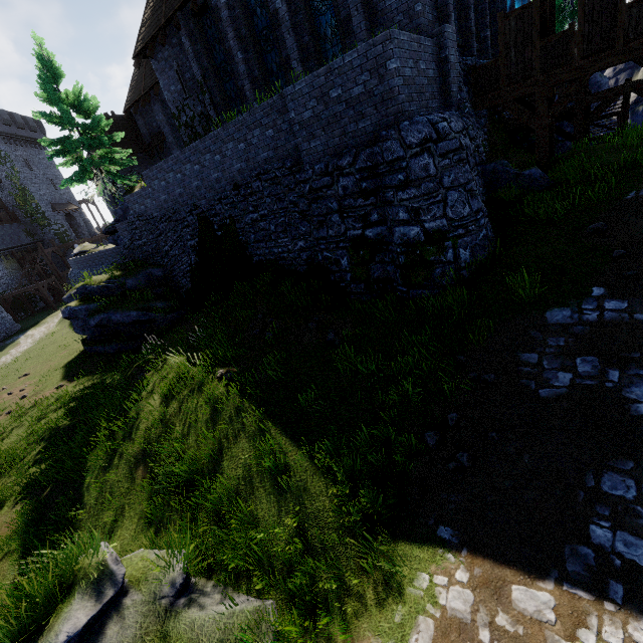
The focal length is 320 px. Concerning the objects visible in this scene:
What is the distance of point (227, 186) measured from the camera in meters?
13.0

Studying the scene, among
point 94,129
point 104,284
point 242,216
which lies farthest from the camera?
point 94,129

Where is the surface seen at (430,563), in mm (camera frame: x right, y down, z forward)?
(1522, 3373, 4488)

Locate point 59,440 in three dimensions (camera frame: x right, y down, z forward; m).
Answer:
(-8.64, 3.93, 10.62)

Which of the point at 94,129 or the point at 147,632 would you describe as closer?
the point at 147,632

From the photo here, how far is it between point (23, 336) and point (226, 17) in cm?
3007

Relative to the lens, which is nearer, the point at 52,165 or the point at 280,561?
the point at 280,561

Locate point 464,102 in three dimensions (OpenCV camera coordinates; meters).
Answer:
(4.67, -7.13, 10.49)

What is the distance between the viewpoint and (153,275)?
59.9ft

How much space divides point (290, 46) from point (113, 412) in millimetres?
15012

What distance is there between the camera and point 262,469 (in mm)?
6328

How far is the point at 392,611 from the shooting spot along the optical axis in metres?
4.26

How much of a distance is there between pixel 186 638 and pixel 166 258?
17.1 m

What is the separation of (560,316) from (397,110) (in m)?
6.18

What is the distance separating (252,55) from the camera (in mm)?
14133

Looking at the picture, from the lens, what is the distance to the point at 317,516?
5566mm

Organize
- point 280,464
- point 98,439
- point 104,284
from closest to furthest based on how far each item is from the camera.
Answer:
point 280,464 → point 98,439 → point 104,284

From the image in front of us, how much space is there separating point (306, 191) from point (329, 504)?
8.98m

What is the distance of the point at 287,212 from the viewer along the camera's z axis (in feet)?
37.8

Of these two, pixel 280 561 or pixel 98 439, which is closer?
pixel 280 561

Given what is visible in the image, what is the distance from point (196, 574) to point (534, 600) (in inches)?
195

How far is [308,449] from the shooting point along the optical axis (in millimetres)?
6379

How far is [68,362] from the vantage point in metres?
18.5
